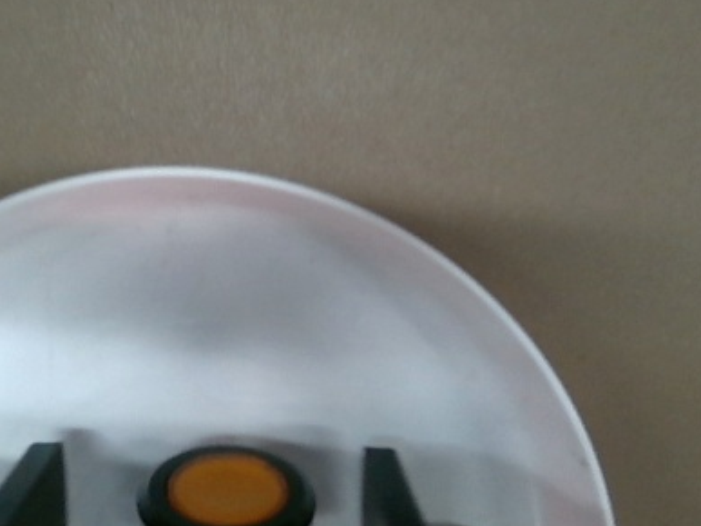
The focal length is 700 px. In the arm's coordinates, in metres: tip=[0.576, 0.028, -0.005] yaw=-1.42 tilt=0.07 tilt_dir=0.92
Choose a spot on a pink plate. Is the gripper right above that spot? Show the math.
Pink plate: at (133, 276)
Going straight down, the gripper lands at: (217, 479)
Error right in the image ≈ -0.017 m
Error up in the image ≈ 0.048 m
Image right, in the arm's axes = (cos(yaw), sin(yaw)) = (cos(-1.42), sin(-1.42)) = (0.150, -0.989)
Image up, in the arm's axes = (-sin(yaw), cos(yaw)) = (0.989, 0.150)
Move = error right × image right + error up × image up = -0.017 × (0.150, -0.989) + 0.048 × (0.989, 0.150) = (0.045, 0.024) m
Goal = tip + move = (0.576, 0.028) + (0.045, 0.024) = (0.621, 0.052) m
Length of the move = √(0.045² + 0.024²) = 0.051 m
Lined up (within 0.02 m)? 0.051 ≥ 0.02, so no
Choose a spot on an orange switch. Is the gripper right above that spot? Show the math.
Orange switch: at (225, 514)
Going straight down, the gripper lands at: (217, 479)
Error right in the image ≈ 0.004 m
Error up in the image ≈ 0.002 m
Image right, in the arm's axes = (cos(yaw), sin(yaw)) = (cos(-1.42), sin(-1.42)) = (0.150, -0.989)
Image up, in the arm's axes = (-sin(yaw), cos(yaw)) = (0.989, 0.150)
Move = error right × image right + error up × image up = 0.004 × (0.150, -0.989) + 0.002 × (0.989, 0.150) = (0.003, -0.004) m
Goal = tip + move = (0.576, 0.028) + (0.003, -0.004) = (0.579, 0.024) m
Length of the move = √(0.003² + (-0.004)²) = 0.005 m
Lined up (within 0.02 m)? 0.005 < 0.02, so yes
